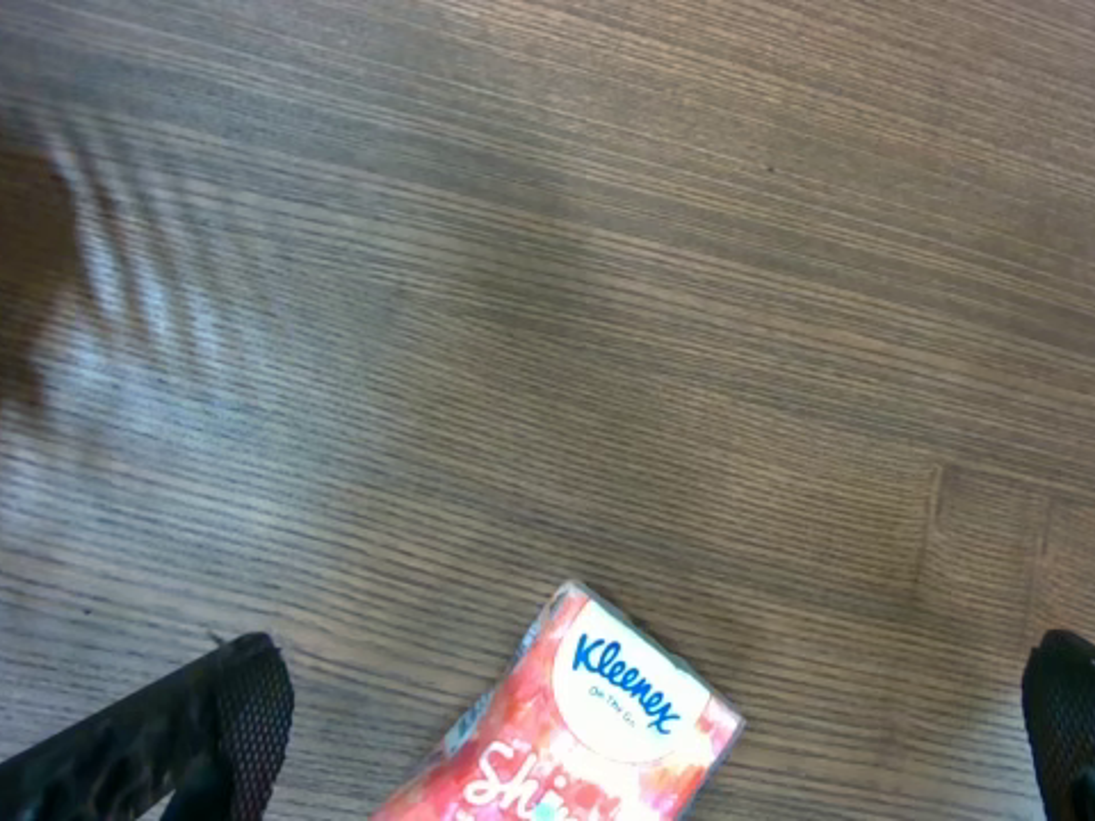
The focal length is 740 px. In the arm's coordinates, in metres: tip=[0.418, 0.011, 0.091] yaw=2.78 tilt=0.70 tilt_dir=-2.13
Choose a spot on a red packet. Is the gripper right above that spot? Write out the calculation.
Red packet: at (596, 740)
Spot straight below the gripper: (600, 635)
Offset right in the picture ≈ 0.000 m
Offset up in the picture ≈ -0.022 m
Picture right, in the arm's axes = (cos(yaw), sin(yaw)) = (cos(2.78), sin(2.78)) = (-0.935, 0.354)
Picture up, in the arm's axes = (-sin(yaw), cos(yaw)) = (-0.354, -0.935)
Move = offset right × picture right + offset up × picture up = 0.000 × (-0.935, 0.354) + (-0.022) × (-0.354, -0.935) = (0.008, 0.021) m
Goal = tip + move = (0.418, 0.011) + (0.008, 0.021) = (0.426, 0.032) m
Distance to move = √(0.008² + 0.021²) = 0.022 m
Lined up (within 0.02 m)? 0.022 ≥ 0.02, so no
